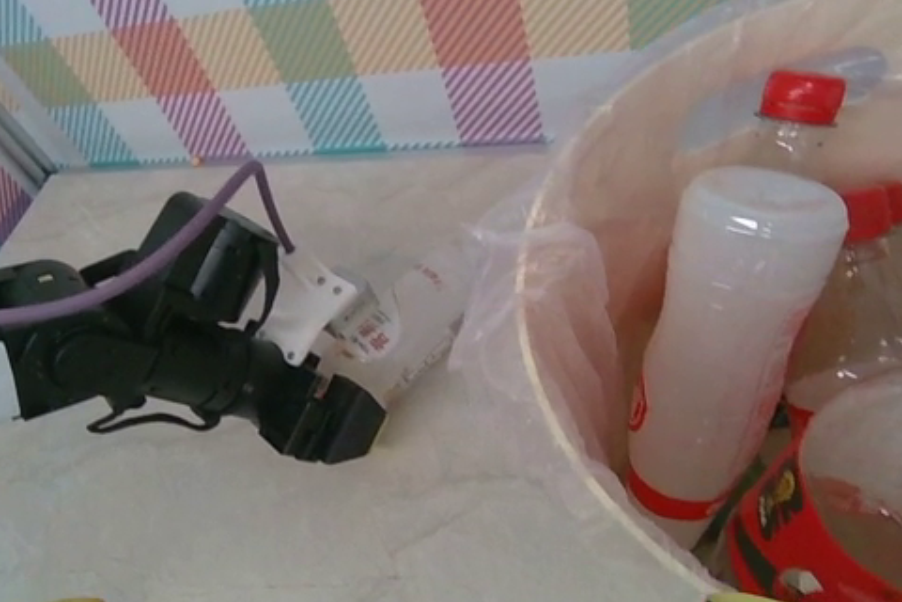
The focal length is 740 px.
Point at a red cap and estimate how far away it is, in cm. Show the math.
Position in the image: (807, 98)
Opposite edges: (764, 91), (842, 103)
Apparent size = √((842 − 764)² + (103 − 91)²) = 79 px
Real size ≈ 3.0 cm
Distance = focal length × real size / apparent size = 740 × 3.0 / 79 = 28.1 cm
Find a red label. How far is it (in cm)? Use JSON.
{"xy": [786, 559], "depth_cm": 22.3}
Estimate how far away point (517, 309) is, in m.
0.240
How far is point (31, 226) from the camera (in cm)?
91.5
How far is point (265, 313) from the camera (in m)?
0.465
